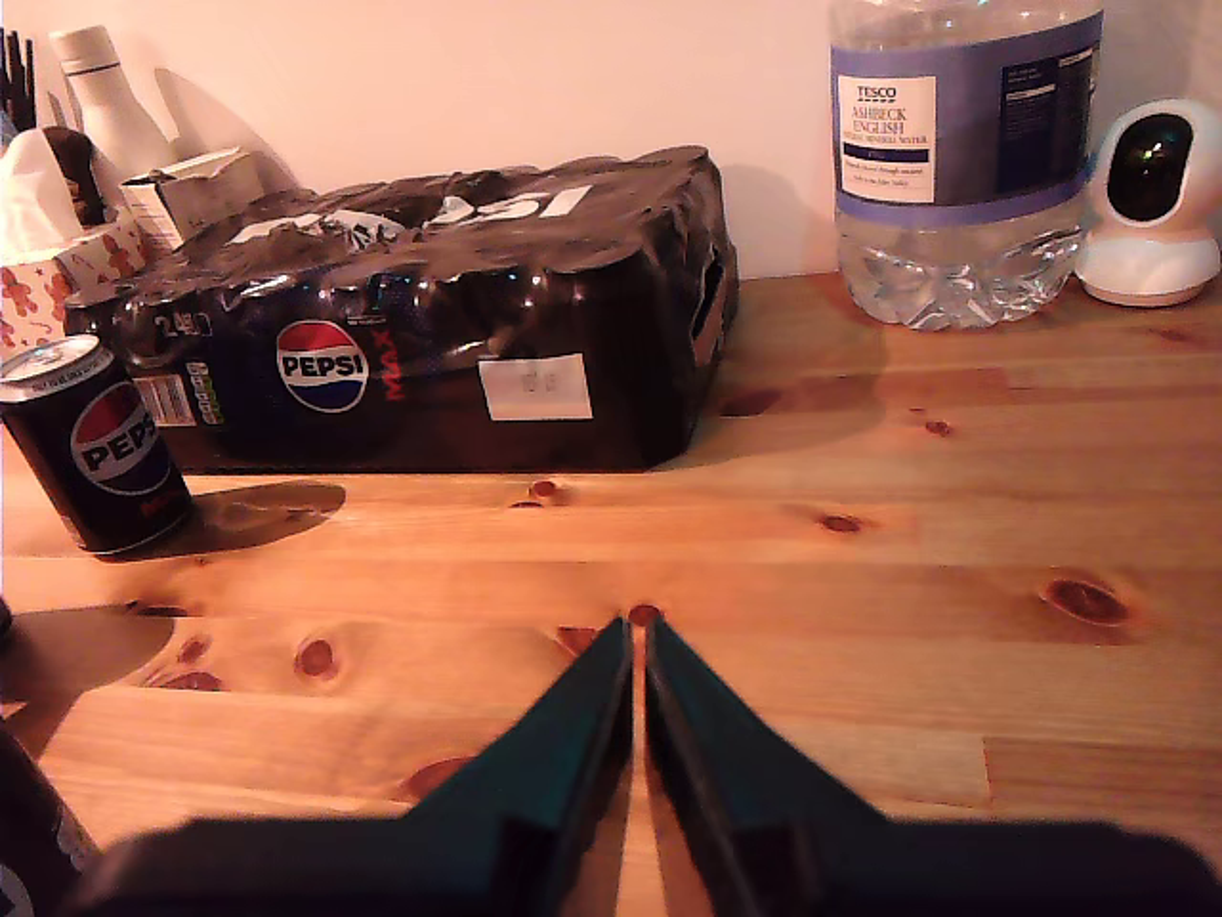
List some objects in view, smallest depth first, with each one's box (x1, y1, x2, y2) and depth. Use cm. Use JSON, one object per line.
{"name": "black Pepsi can", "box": [0, 724, 97, 917], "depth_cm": 24.5}
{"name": "black Pepsi multipack", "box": [67, 147, 737, 472], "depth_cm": 44.0}
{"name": "black Pepsi can", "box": [0, 334, 191, 554], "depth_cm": 45.1}
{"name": "white bottle", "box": [831, 0, 1102, 331], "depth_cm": 48.5}
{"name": "white security camera", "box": [1075, 99, 1222, 306], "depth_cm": 51.1}
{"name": "patterned tissue box", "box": [0, 210, 147, 359], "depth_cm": 65.1}
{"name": "small white box", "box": [122, 147, 265, 254], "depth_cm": 68.6}
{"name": "white bottle", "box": [50, 27, 176, 206], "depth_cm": 70.7}

